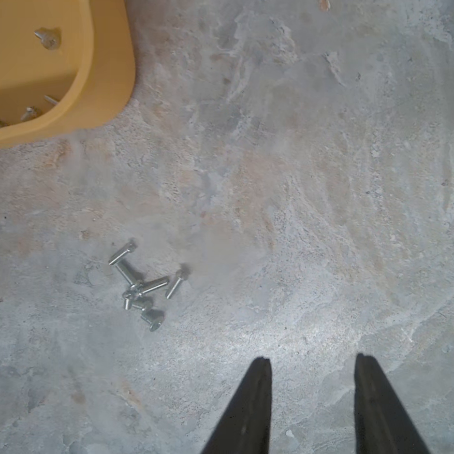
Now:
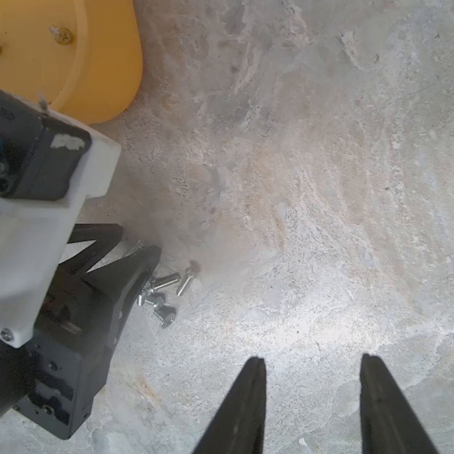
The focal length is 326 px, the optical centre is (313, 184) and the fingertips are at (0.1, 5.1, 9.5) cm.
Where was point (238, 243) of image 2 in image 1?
[228, 245]
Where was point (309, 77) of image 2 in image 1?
[297, 90]
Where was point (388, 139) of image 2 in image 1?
[369, 148]
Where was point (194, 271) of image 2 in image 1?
[183, 274]
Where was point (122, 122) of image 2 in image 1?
[111, 128]
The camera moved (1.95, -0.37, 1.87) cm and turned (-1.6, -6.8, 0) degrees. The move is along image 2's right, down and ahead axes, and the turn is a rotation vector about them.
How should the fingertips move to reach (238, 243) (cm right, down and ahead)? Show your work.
Same point in image 1: (228, 245)
Lens distortion: small
Without the rotation = (228, 245) rotated by (1.6, 6.8, 0) degrees = (269, 234)
Disparity in x = 269 - 238 = 31 px
Pixels from centre = 269 - 313 = -44 px
Depth = (focal length * move right - pixels from centre * move ahead) / disparity = (326 * 1.95 - (-44) * 1.87) / 31 = (635.7 - (-82.28)) / 31 = 717.98 / 31 = 23.2 cm
Right of the camera ≈ -5.4 cm
Down from the camera ≈ 3.9 cm
From the fingertips = (right, down, depth) - fingertips = (-5.4, 3.9, 23.2) - (0.1, 5.1, 9.5) = (-5.5, -1.2, 13.7) cm
If I closed now, would that point be between the fingertips? no
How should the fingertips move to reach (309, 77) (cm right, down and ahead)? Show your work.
Same point in image 1: (297, 90)
Lens distortion: small
Without the rotation = (297, 90) rotated by (1.6, 6.8, 0) degrees = (336, 80)
Disparity in x = 336 - 309 = 27 px
Pixels from centre = 336 - 313 = 23 px
Depth = (focal length * move right - pixels from centre * move ahead) / disparity = (326 * 1.95 - 23 * 1.87) / 27 = (635.7 - 43.01) / 27 = 592.69 / 27 = 22.0 cm
Right of the camera ≈ -0.3 cm
Down from the camera ≈ -6.8 cm
From the fingertips = (right, down, depth) - fingertips = (-0.3, -6.8, 22.0) - (0.1, 5.1, 9.5) = (-0.4, -11.9, 12.5) cm
If I closed now, would that point be between the fingertips? no
